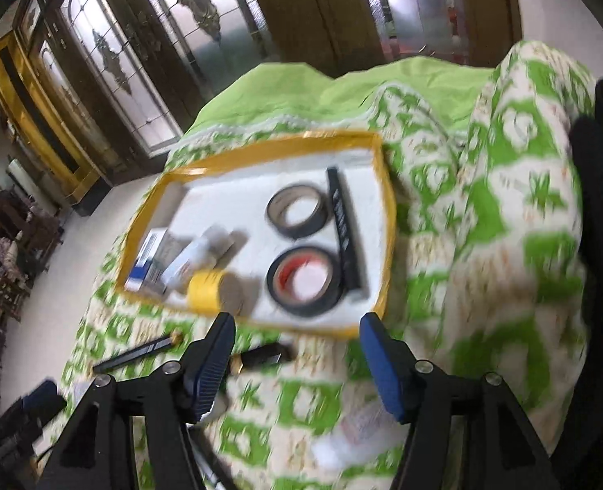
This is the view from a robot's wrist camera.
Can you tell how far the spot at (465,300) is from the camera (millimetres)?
94 millimetres
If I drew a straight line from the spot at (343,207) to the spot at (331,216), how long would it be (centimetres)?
1.9 centimetres
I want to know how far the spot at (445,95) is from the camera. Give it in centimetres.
27.5 centimetres
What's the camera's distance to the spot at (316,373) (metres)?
0.161 metres
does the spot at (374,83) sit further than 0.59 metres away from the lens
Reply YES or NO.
NO
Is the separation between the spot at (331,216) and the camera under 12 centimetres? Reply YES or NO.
NO
